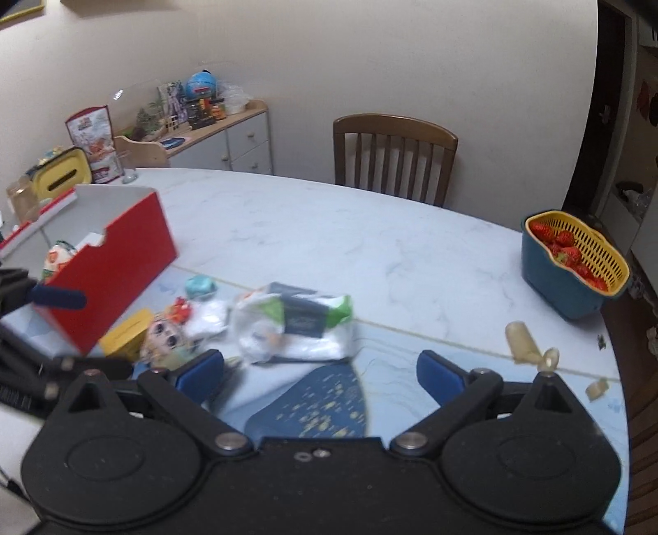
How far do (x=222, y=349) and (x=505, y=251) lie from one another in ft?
1.40

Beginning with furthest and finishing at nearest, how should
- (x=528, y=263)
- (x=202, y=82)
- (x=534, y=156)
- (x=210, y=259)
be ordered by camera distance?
1. (x=202, y=82)
2. (x=534, y=156)
3. (x=210, y=259)
4. (x=528, y=263)

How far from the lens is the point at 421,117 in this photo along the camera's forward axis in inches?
38.48

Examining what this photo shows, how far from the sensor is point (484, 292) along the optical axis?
0.36 metres

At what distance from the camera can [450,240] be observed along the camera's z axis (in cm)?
43.6

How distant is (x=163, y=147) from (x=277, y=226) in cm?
52.3

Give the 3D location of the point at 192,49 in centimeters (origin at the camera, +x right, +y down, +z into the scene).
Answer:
(-58.5, -102.9, 97.4)

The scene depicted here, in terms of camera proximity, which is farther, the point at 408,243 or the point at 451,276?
the point at 408,243

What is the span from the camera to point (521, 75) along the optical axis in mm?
716

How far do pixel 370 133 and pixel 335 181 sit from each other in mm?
241

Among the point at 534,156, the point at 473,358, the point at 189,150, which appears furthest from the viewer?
the point at 534,156

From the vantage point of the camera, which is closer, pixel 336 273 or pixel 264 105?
pixel 336 273

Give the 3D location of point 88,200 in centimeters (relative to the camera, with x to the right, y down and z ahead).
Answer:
(-43.5, -15.0, 42.7)

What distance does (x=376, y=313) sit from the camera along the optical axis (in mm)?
335

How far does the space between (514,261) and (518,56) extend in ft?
2.88

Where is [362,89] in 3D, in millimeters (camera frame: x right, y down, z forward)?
(144, -717, 979)

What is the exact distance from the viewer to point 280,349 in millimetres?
281

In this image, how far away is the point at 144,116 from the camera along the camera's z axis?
32.19 inches

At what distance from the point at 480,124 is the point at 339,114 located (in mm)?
546

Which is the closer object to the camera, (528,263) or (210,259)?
(528,263)

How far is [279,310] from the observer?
0.27 metres

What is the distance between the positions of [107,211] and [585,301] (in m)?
0.73

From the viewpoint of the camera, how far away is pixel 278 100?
110.6cm
